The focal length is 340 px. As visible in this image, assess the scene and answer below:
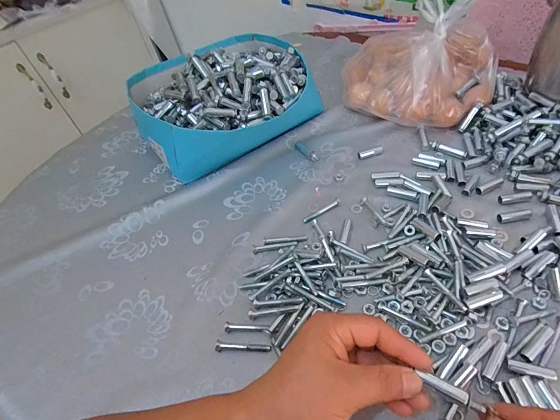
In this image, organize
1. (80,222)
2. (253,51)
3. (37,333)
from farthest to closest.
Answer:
(253,51) > (80,222) > (37,333)

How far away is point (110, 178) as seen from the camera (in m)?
0.57

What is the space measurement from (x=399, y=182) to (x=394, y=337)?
25.9 cm

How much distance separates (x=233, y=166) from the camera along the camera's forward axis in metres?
0.54

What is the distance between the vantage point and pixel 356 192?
1.530 feet

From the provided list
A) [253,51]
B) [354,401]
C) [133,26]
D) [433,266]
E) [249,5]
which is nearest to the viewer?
[354,401]

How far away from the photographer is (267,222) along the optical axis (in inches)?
17.84

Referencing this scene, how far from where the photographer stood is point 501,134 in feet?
1.52

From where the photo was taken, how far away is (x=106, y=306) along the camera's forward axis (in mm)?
408

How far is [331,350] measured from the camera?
239 millimetres

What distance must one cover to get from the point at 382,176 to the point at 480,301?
21.1 cm

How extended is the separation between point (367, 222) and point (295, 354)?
0.23 metres

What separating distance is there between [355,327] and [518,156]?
37.2cm

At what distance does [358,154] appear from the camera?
0.51 meters

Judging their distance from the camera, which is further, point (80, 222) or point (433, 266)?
point (80, 222)

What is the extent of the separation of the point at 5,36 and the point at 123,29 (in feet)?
1.15

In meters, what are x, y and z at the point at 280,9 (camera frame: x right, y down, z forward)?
(0.006, -0.553, 0.934)

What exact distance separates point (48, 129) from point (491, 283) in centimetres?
138.1

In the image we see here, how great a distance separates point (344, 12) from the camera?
31.38 inches

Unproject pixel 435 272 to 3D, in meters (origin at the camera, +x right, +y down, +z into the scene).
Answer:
(0.172, 0.069, 0.356)

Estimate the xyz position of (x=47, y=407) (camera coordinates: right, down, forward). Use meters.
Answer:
(-0.223, 0.191, 0.349)

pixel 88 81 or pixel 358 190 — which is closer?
pixel 358 190

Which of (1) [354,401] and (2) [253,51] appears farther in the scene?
(2) [253,51]
